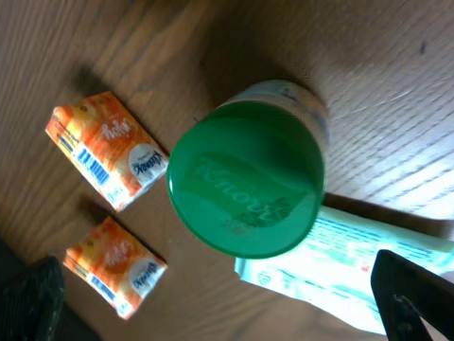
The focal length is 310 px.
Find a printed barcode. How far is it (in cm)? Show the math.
Location: (85, 157)
Edges: (80, 152), (105, 180)
Apparent size = √((105 - 80)² + (180 - 152)²) = 38 px
Physical size ≈ 2.5 cm
Depth = focal length × physical size / apparent size = 310 × 2.5 / 38 = 20.4 cm
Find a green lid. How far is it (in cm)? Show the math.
Location: (247, 164)
Edges: (200, 122), (299, 241)
Apparent size = √((299 - 200)² + (241 - 122)²) = 155 px
Physical size ≈ 6.3 cm
Depth = focal length × physical size / apparent size = 310 × 6.3 / 155 = 12.6 cm
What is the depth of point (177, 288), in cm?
29.7
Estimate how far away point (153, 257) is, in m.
0.283
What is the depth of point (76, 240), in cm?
32.9
